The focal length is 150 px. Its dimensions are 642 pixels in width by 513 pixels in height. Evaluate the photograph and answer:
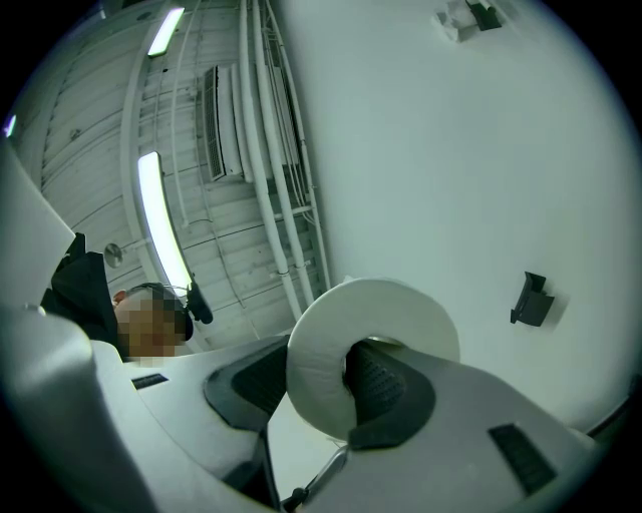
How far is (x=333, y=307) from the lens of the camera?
0.074m

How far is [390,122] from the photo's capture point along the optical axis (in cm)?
55.8

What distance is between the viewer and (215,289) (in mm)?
1299

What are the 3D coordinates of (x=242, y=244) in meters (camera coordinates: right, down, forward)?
(-0.765, -0.122, 1.368)

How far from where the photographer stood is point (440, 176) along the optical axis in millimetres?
495

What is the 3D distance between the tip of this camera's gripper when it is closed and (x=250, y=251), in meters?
1.489

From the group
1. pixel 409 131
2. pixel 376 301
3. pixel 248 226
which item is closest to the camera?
pixel 376 301

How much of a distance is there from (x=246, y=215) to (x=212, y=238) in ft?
1.262

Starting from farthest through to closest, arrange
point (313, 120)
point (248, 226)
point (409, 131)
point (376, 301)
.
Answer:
point (248, 226), point (313, 120), point (409, 131), point (376, 301)

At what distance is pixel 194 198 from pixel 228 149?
525mm

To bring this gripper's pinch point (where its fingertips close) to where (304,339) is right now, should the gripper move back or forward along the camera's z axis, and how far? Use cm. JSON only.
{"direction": "back", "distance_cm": 3.2}

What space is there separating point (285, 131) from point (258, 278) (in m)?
1.443

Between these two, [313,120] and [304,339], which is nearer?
[304,339]

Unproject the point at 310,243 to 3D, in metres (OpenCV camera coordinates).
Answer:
(-0.114, -0.141, 1.570)

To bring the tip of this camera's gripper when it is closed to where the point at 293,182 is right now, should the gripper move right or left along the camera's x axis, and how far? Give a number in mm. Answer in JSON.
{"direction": "left", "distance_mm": 243}

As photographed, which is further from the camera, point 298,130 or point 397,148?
point 298,130

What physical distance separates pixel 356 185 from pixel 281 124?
0.954m

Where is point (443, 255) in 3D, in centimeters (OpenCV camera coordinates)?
(57.6, -0.7, 60.2)

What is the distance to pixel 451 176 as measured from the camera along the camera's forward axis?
1.495 feet

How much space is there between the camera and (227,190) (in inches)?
47.28

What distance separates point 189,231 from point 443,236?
1.813 meters

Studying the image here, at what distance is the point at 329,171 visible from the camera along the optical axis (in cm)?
106.5

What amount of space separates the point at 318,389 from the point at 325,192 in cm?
127.7

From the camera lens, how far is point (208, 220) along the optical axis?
1169mm

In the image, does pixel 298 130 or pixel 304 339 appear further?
pixel 298 130

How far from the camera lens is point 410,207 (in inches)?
26.51

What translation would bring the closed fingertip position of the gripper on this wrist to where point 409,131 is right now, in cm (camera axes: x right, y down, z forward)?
(40.6, -62.3, 40.4)
